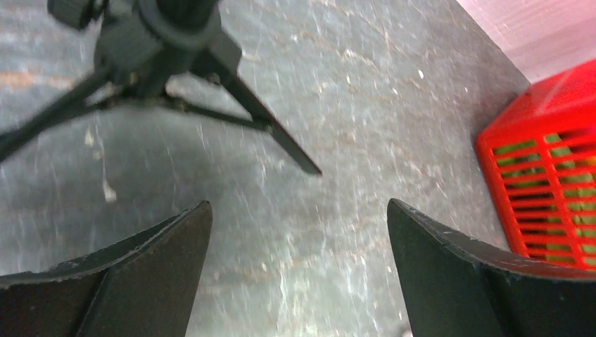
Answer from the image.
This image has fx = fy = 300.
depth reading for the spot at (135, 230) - 135 mm
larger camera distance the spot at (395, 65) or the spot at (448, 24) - the spot at (448, 24)
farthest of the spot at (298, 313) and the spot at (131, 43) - the spot at (298, 313)
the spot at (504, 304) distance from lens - 63 mm
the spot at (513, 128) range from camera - 306 mm
